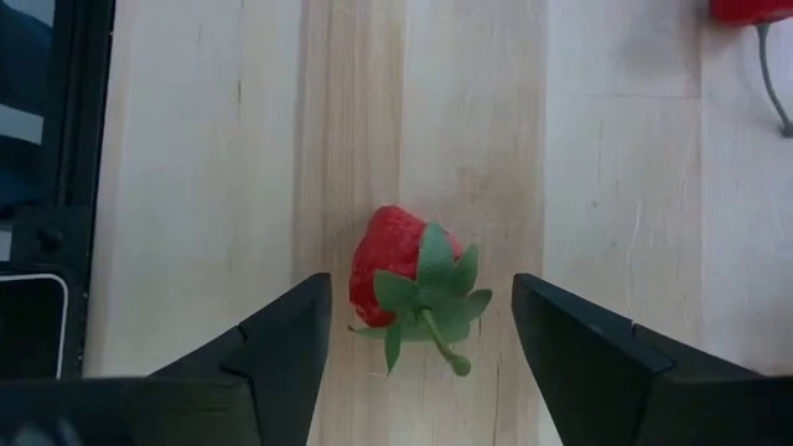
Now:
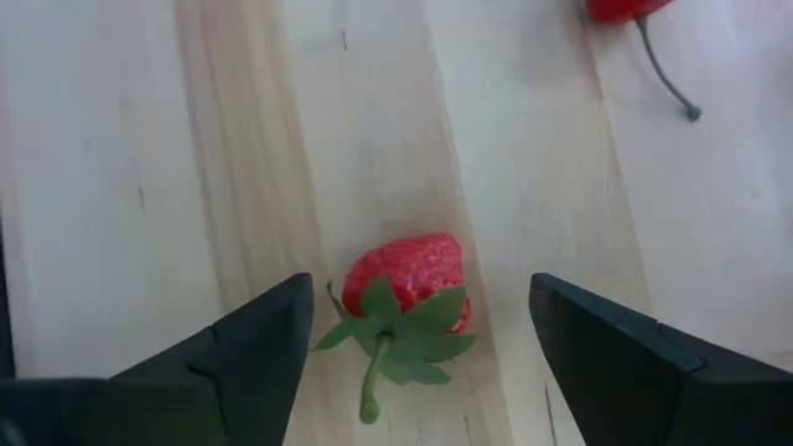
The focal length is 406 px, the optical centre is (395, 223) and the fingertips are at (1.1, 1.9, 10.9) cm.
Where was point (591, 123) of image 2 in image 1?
[684, 120]
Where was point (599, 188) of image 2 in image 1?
[675, 188]
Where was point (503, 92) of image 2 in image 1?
[603, 74]
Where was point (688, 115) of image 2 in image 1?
[782, 132]
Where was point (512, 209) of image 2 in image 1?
[587, 190]
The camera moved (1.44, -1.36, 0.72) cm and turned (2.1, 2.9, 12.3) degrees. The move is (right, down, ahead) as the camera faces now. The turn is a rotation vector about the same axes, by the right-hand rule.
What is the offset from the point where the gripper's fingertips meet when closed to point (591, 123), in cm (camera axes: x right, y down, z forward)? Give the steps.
In image 1: (684, 120)
Lens distortion: small
With the camera's turn undone = (684, 120) rotated by (-2.1, -2.9, -12.3) degrees = (626, 84)
Disparity in y = 84 - 123 = -39 px
Pixels from centre = 84 - 223 = -139 px
Depth = (focal length * move down - pixels from centre * move ahead) / disparity = (406 * (-1.36) - (-139) * 0.72) / (-39) = (-552.16 - (-100.08)) / (-39) = -452.08 / (-39) = 11.6 cm
Right of the camera = (x - centre x) * depth / focal length = (591 - 395) * 11.6 / 406 = 5.6 cm
Down from the camera = (y - centre y) * depth / focal length = (123 - 223) * 11.6 / 406 = -2.9 cm
Offset = (right, down, depth) - fingertips = (5.6, -2.9, 11.6) - (1.1, 1.9, 10.9) = (4.5, -4.8, 0.7) cm
Would the fingertips close on that exact spot? no
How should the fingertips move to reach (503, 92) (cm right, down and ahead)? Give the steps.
In image 1: (603, 74)
Lens distortion: small
With the camera's turn undone = (603, 74) rotated by (-2.1, -2.9, -12.3) degrees = (542, 57)
Disparity in x = 542 - 503 = 39 px
Pixels from centre = 542 - 395 = 147 px
Depth = (focal length * move right - pixels from centre * move ahead) / disparity = (406 * 1.44 - 147 * 0.72) / 39 = (584.64 - 105.84) / 39 = 478.8 / 39 = 12.3 cm
Right of the camera = (x - centre x) * depth / focal length = (503 - 395) * 12.3 / 406 = 3.3 cm
Down from the camera = (y - centre y) * depth / focal length = (92 - 223) * 12.3 / 406 = -4.0 cm
Offset = (right, down, depth) - fingertips = (3.3, -4.0, 12.3) - (1.1, 1.9, 10.9) = (2.2, -5.9, 1.4) cm
Would the fingertips close on that exact spot? no
